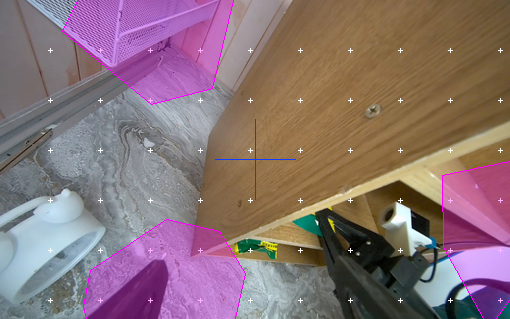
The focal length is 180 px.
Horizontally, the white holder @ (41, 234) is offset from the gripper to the left.
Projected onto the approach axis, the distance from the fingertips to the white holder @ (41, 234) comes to 2.3 in.
